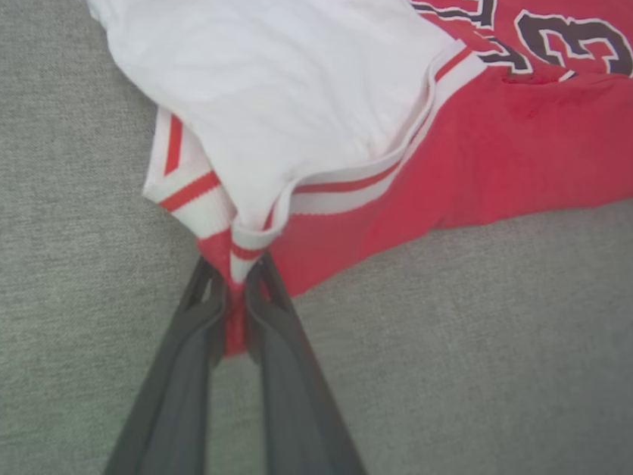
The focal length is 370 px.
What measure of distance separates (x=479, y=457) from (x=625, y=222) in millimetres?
145

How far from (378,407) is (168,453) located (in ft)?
0.363

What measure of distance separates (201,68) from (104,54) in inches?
2.29

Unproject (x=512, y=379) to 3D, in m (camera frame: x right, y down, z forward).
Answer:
(0.083, 0.061, 0.175)

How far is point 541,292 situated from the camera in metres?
0.187

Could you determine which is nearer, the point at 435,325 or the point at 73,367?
the point at 73,367

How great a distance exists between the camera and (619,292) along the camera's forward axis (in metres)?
0.206

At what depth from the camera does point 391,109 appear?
139mm

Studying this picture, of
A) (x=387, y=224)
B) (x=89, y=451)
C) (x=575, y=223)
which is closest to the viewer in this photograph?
(x=89, y=451)

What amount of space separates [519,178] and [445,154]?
0.042m

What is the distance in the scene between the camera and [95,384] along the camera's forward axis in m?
0.112

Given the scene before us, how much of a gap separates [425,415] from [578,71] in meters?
0.203

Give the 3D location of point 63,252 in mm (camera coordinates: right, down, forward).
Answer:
(-87, 5, 115)

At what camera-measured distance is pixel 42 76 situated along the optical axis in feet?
0.412

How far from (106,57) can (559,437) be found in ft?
0.839

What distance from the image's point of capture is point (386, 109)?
13.7 centimetres

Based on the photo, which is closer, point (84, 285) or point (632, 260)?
point (84, 285)

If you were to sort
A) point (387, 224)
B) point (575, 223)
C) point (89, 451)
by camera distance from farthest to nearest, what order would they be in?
point (575, 223), point (387, 224), point (89, 451)

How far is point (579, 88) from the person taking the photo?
19.8 cm

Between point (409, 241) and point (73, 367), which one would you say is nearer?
point (73, 367)

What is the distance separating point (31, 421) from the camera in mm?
104

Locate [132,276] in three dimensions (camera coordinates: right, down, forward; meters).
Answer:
(-0.064, 0.014, 0.122)

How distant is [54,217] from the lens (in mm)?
116
